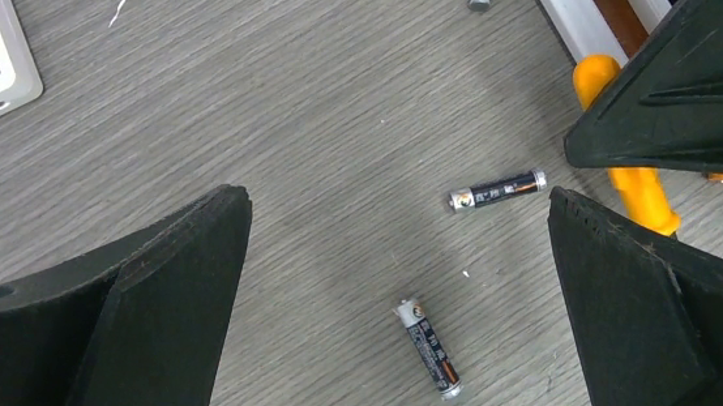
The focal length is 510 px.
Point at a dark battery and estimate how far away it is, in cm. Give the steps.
Location: (490, 193)
Opposite edges: (449, 204), (546, 177)
Span in pixels = √((546 - 449)² + (204 - 177)²) = 101 px
True span ≈ 4.3 cm
Distance = focal length · true span / span in pixels = 510 · 4.3 / 101 = 21.7 cm
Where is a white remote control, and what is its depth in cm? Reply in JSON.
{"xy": [16, 82], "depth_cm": 22.8}
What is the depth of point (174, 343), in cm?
10.0
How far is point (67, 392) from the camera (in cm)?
6.9
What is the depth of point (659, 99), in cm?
16.3
